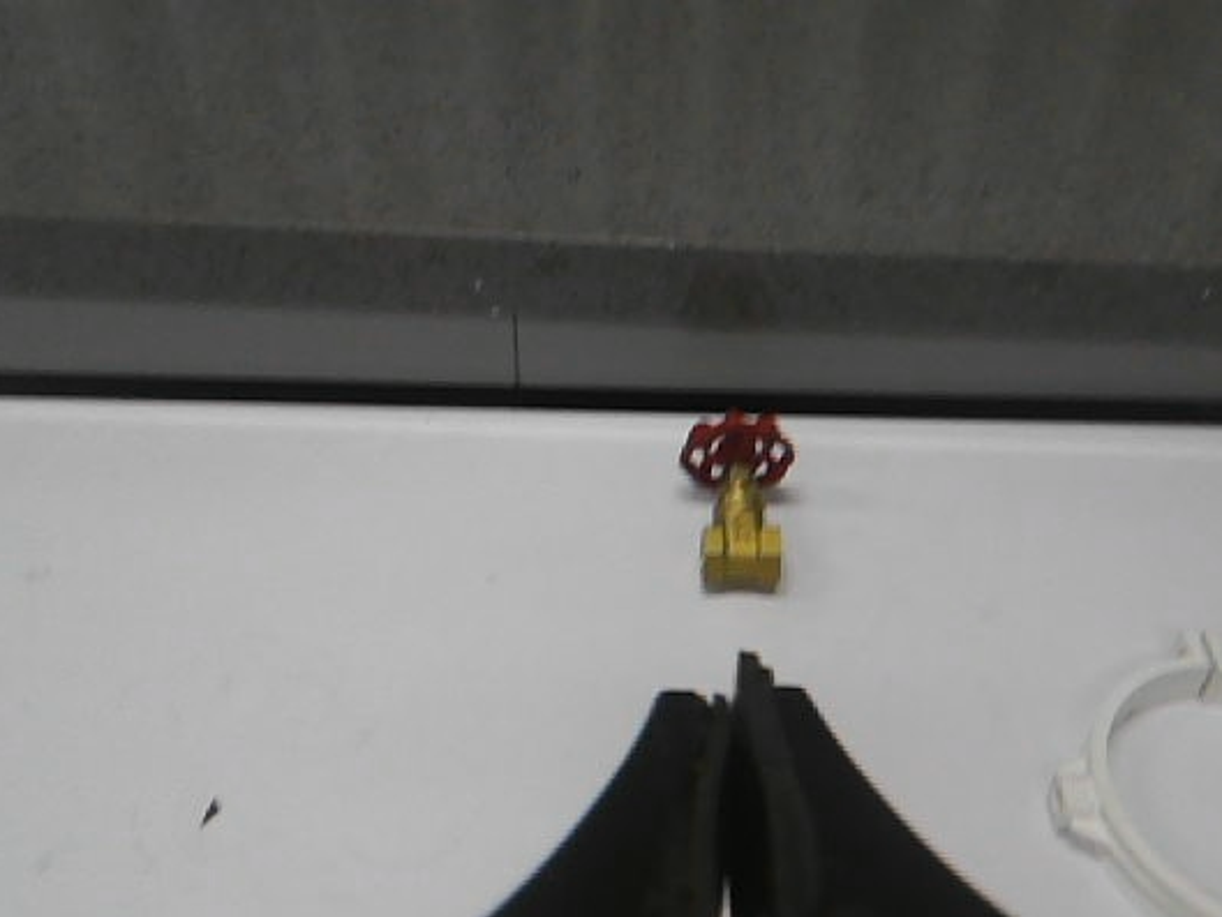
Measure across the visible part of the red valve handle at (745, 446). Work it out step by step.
True size ≈ 5.0 cm
Opposite edges: (682, 449), (790, 445)
Apparent size = sqrt((790 - 682)^2 + (449 - 445)^2) = 108 px
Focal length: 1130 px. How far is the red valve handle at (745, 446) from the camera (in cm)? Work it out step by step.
Depth = focal length * true size / apparent size = 1130 * 5.0 / 108 = 52.3 cm
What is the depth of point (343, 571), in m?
0.481
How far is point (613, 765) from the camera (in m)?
0.416
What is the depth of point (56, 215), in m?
0.492
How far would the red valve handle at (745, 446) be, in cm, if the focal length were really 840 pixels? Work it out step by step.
Depth = focal length * true size / apparent size = 840 * 5.0 / 108 = 38.9 cm
